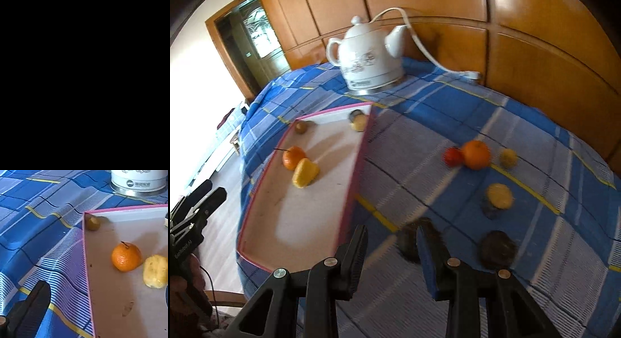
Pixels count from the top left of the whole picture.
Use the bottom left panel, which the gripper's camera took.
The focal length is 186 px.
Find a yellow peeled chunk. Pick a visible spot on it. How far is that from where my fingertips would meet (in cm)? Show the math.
Where the fingertips would meet: at (107, 281), depth ≈ 13.1 cm
Yellow peeled chunk: at (156, 271), depth ≈ 22.9 cm
Forward = object depth - fingertip depth = 22.9 - 13.1 = 9.8 cm
Right of the fingertips ≈ 6.3 cm
Down from the fingertips ≈ 1.5 cm
Straight-line distance = √(forward² + right² + down²) = √(9.8² + 6.3² + 1.5²) = 11.7 cm
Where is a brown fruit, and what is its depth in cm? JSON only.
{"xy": [92, 223], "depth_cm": 32.5}
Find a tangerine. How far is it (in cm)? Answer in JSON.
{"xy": [126, 257], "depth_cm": 24.8}
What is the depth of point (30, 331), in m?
0.075
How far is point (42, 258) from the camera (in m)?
0.287
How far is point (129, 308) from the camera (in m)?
0.216
